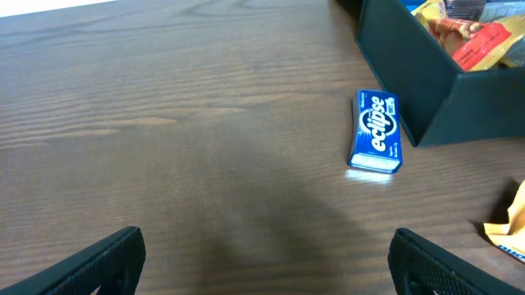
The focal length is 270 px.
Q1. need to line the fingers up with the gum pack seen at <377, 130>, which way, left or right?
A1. right

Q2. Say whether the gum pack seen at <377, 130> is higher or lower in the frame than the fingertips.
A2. higher

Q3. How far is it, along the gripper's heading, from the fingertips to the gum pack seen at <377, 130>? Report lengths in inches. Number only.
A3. 5.3

